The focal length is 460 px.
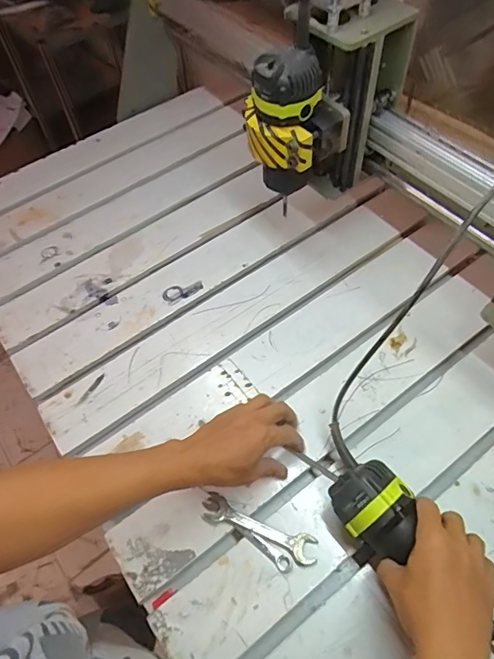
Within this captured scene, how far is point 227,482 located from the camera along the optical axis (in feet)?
1.64

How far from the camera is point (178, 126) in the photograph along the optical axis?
0.97 m

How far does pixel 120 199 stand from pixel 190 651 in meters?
0.71

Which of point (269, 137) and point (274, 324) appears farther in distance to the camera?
point (274, 324)

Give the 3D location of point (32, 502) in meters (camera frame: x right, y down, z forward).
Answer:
(-0.172, 0.139, 0.370)

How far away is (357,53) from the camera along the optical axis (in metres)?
0.51

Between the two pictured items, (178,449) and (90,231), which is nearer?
(178,449)

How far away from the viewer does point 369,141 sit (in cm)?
61.7

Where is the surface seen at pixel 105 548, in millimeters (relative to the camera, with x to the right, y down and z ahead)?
(-397, 615, 1294)

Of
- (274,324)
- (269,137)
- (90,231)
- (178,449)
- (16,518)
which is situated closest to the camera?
(16,518)

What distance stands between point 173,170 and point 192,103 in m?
0.22

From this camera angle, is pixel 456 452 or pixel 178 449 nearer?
pixel 178 449

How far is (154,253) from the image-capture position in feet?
2.56

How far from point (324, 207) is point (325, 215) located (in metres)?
0.02

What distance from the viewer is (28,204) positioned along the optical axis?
2.819 feet

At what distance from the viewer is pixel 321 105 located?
0.56 meters

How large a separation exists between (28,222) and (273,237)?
44.4 cm

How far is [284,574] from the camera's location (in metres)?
0.51

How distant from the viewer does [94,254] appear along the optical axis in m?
0.79

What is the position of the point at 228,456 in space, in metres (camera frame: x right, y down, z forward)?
(-0.020, 0.135, 0.491)

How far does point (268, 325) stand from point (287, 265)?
0.12 metres

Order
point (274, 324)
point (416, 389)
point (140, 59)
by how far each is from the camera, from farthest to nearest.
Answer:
point (140, 59) → point (274, 324) → point (416, 389)

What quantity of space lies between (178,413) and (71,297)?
0.910 feet
